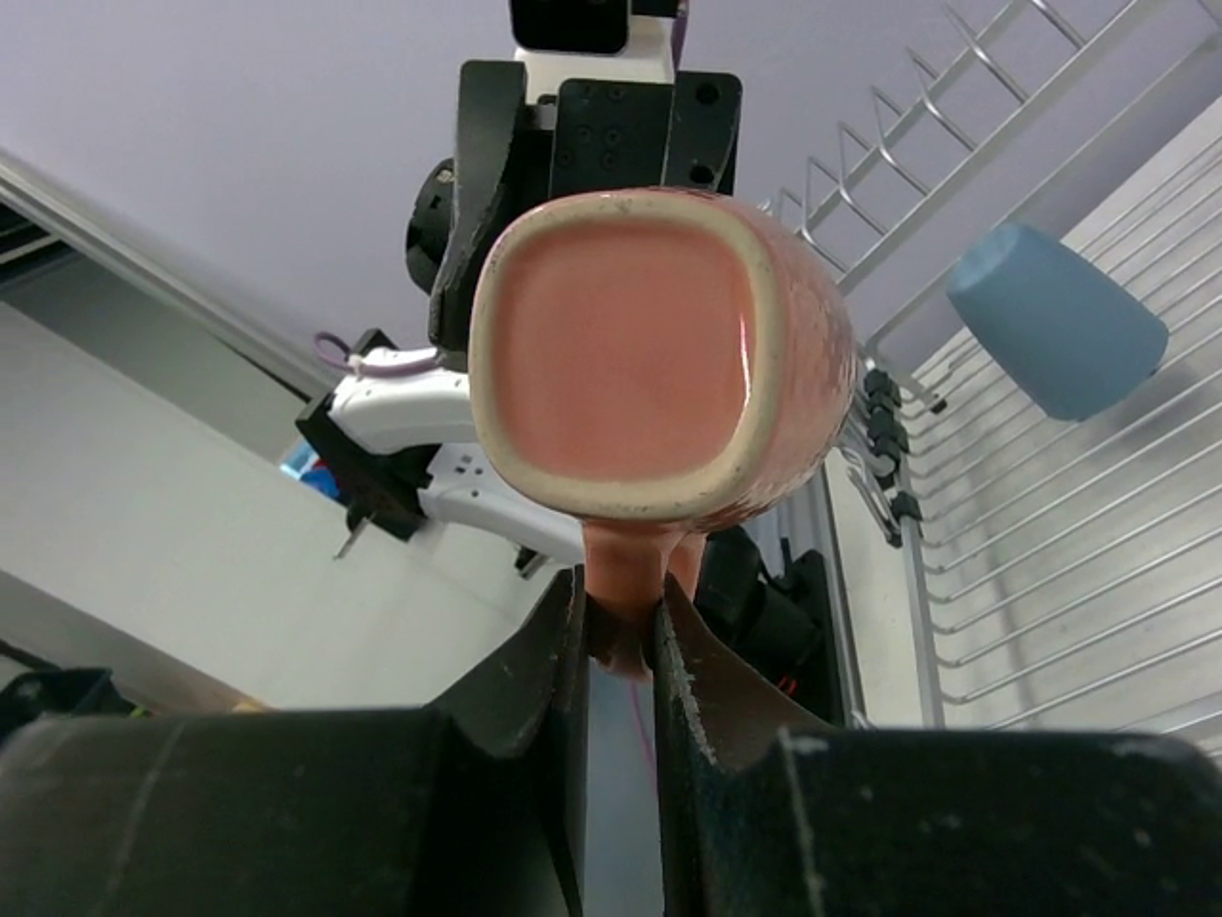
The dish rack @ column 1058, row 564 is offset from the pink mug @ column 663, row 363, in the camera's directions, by 258 mm to the right, 72 mm down and 352 mm forward.
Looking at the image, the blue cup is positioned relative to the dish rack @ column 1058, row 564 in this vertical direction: up.
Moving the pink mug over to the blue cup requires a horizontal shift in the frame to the right.
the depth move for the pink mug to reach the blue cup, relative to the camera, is farther
